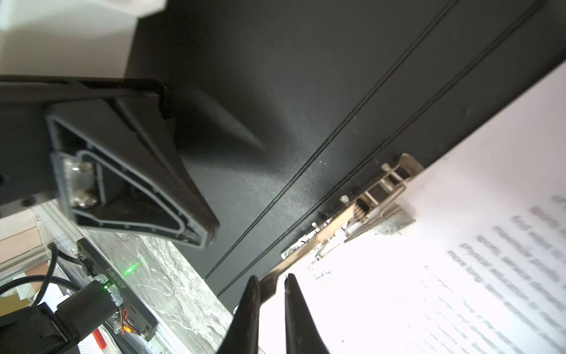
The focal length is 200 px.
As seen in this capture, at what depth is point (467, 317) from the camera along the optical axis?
0.315ft

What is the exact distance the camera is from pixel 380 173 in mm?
95

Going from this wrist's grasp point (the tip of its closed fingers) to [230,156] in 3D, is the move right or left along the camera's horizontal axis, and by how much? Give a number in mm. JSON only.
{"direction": "left", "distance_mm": 27}

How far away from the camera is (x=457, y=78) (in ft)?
0.243

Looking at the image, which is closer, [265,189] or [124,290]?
[265,189]

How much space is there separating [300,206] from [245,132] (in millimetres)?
55

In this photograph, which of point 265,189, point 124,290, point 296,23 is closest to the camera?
point 296,23

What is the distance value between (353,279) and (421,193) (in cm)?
6.1

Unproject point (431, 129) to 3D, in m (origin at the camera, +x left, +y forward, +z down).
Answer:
(-0.067, 0.082, -0.017)

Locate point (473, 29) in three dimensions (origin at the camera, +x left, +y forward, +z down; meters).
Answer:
(-0.071, 0.069, -0.047)

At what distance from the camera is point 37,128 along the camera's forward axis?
0.258 feet

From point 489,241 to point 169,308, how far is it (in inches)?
13.11

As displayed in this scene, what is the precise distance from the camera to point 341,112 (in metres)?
0.096

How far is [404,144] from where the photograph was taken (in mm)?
87

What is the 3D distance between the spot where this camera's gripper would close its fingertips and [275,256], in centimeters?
5.2

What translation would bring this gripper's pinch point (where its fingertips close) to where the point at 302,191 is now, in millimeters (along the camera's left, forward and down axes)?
(-20, 25, -40)

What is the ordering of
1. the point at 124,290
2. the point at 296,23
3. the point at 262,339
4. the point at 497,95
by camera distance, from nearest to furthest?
the point at 497,95 → the point at 296,23 → the point at 262,339 → the point at 124,290

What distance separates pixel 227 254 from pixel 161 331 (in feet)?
0.844

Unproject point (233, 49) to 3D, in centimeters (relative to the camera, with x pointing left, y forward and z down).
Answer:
(2.0, 11.1, -6.5)

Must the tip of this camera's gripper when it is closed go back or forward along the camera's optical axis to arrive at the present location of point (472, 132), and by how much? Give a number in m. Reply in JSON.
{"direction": "back", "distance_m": 0.018}

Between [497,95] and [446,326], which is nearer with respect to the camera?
[497,95]

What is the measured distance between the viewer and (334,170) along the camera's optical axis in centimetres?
10.6

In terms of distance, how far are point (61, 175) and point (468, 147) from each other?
0.174 m

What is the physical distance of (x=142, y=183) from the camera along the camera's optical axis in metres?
0.089

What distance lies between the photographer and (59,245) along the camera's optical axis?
1.366 feet

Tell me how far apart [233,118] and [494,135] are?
0.121m

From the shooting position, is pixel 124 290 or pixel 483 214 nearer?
pixel 483 214
